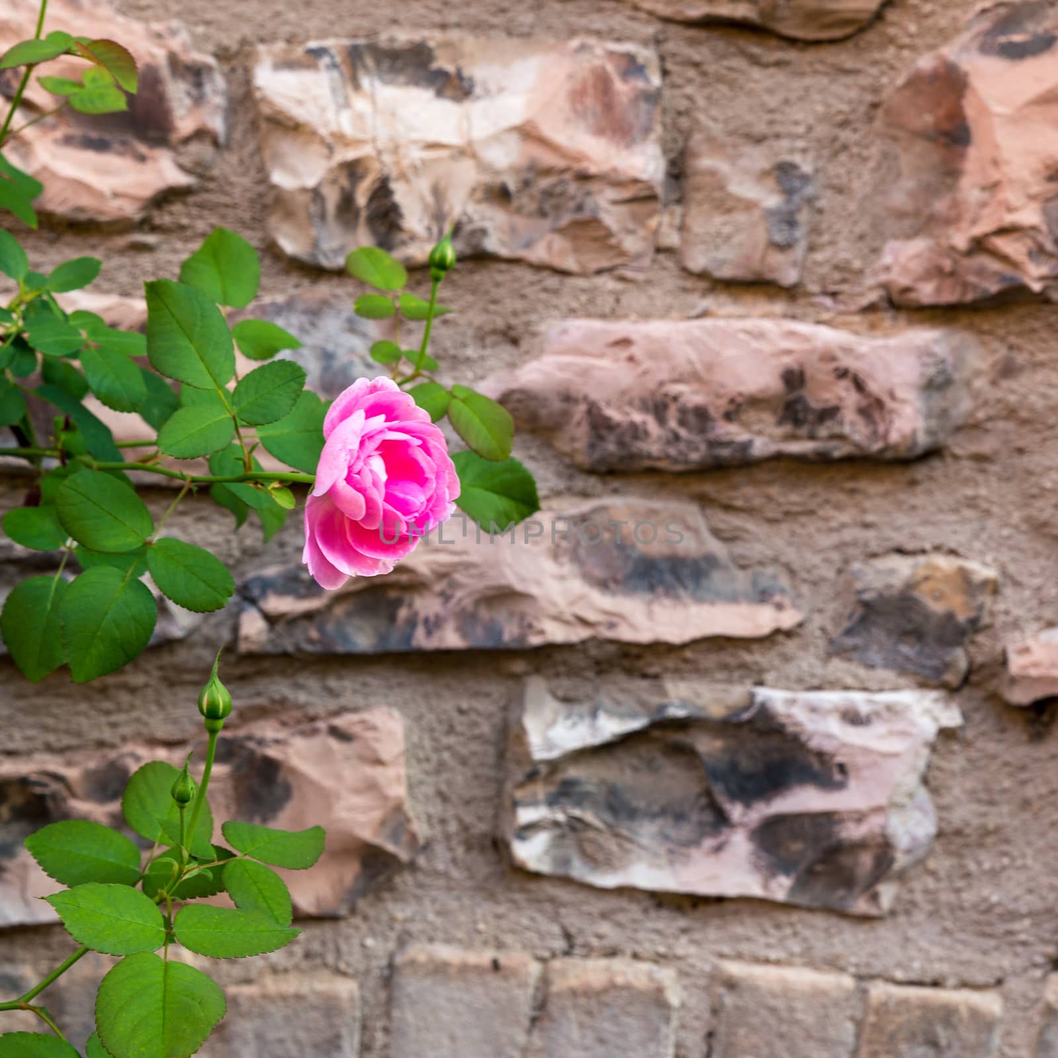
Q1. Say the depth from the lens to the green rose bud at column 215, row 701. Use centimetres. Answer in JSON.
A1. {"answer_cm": 54.9}

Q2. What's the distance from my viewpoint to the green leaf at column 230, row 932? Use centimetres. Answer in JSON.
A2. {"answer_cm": 54.9}

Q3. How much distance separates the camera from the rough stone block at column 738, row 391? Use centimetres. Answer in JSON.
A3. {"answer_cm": 79.4}

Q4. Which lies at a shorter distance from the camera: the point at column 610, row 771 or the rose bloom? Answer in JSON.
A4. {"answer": "rose bloom"}

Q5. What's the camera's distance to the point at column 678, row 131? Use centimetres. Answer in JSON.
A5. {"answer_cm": 80.6}

